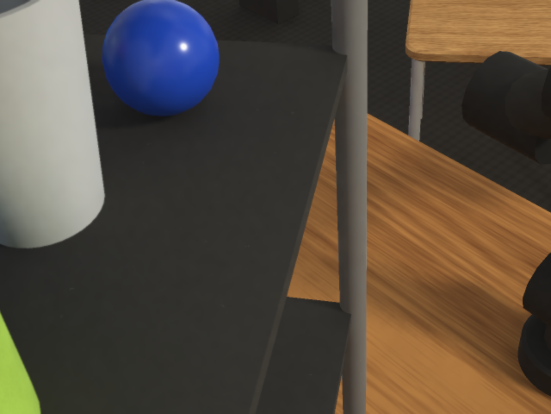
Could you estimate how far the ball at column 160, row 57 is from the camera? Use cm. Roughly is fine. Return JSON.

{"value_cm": 37}

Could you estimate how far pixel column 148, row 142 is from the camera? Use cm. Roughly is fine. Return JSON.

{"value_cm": 39}

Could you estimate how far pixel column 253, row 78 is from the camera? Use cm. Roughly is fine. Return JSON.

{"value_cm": 43}

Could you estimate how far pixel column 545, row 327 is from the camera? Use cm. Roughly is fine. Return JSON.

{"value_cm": 79}

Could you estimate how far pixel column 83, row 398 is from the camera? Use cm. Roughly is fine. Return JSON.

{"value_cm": 28}

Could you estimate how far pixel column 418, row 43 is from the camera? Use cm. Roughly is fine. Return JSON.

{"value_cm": 183}

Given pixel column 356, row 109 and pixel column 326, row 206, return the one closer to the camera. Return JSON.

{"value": "pixel column 356, row 109"}

